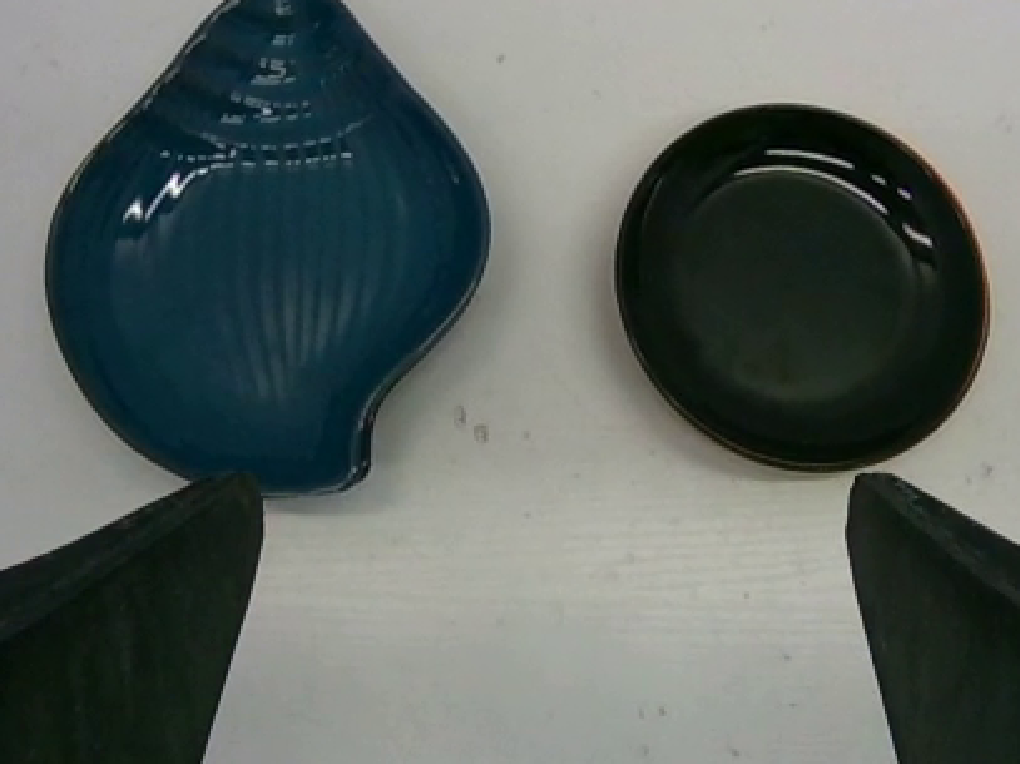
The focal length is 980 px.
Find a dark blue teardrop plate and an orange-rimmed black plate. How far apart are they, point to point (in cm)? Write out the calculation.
Dark blue teardrop plate: at (271, 236), depth ≈ 36.6 cm
Orange-rimmed black plate: at (800, 279), depth ≈ 39.1 cm
Difference in the image plane ≈ 20.4 cm
Depth difference = 39.1 − 36.6 = 2.5 cm
Straight-line distance = √(difference in the image plane² + depth difference²) = √(20.4² + 2.5²) = 20.6 cm
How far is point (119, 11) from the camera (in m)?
0.43
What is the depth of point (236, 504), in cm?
14.3
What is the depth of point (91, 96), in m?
0.42
